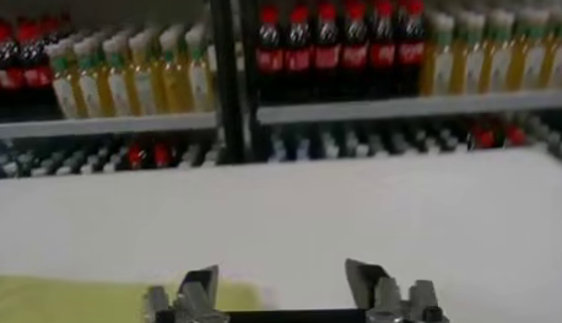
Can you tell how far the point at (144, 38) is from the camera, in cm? 106.8 centimeters.
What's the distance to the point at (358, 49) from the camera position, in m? 1.044 meters.
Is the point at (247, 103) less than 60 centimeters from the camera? No.
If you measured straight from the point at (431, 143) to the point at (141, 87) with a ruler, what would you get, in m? 0.821 meters.
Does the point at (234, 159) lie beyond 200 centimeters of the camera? No.
